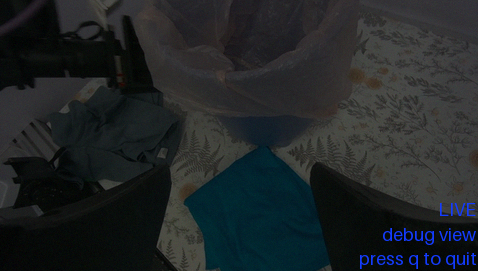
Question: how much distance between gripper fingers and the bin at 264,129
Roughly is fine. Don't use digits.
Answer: Twenty-five centimetres

